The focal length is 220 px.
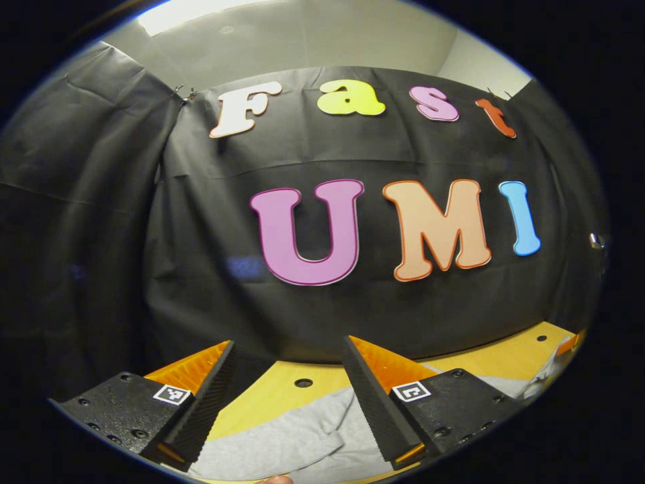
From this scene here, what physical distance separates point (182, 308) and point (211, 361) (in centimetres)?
58.1

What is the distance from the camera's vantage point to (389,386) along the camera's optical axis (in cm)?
7.8

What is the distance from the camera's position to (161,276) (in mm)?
518

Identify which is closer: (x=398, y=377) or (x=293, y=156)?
(x=398, y=377)

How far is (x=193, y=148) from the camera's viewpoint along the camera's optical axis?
59.9cm

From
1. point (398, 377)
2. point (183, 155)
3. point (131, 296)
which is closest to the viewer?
point (398, 377)

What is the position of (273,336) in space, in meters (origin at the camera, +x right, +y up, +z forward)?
(-0.141, -0.327, 0.582)

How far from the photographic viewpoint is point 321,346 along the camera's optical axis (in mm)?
564

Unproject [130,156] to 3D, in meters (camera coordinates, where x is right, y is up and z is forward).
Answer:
(-0.562, 0.305, 0.404)

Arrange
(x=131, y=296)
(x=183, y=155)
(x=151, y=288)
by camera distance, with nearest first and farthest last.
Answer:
(x=131, y=296), (x=151, y=288), (x=183, y=155)

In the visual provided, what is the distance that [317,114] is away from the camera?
0.61 meters

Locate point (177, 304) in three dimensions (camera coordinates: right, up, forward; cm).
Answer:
(-43.5, -22.2, 52.2)

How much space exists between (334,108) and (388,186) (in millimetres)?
367

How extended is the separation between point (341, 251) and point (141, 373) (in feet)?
2.48

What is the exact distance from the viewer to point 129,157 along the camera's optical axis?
1.308ft

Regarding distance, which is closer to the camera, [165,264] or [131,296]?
[131,296]

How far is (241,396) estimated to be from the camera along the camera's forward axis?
0.38 metres

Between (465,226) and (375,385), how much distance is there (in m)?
0.63

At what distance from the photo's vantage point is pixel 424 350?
0.54 meters

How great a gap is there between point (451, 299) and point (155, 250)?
93.0 cm

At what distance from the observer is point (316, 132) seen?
0.60 meters

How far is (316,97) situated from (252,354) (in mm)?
1034

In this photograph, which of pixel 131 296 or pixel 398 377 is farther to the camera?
pixel 131 296
